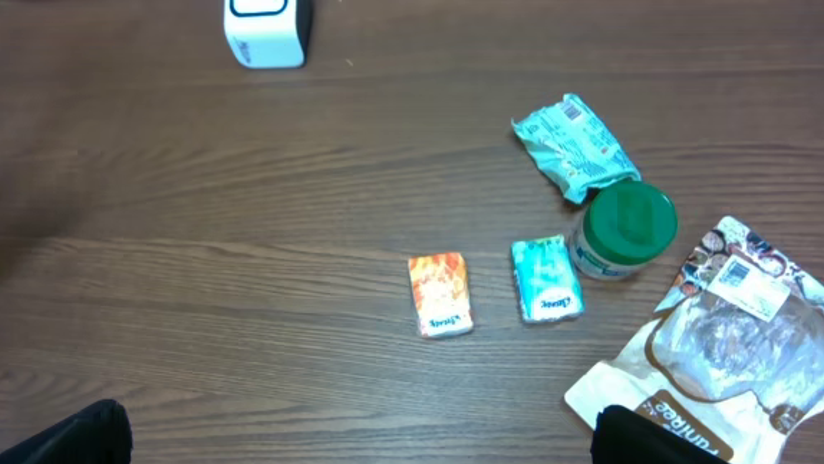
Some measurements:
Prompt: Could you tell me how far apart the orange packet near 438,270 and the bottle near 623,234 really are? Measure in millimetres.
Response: 158 millimetres.

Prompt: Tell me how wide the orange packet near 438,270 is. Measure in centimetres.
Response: 4.9 centimetres.

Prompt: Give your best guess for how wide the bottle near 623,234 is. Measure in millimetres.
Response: 62 millimetres.

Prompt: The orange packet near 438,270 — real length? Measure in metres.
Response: 0.077 metres.

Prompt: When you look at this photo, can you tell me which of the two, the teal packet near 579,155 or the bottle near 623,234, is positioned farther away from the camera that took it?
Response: The teal packet.

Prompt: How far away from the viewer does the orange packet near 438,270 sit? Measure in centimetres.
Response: 44.0 centimetres.

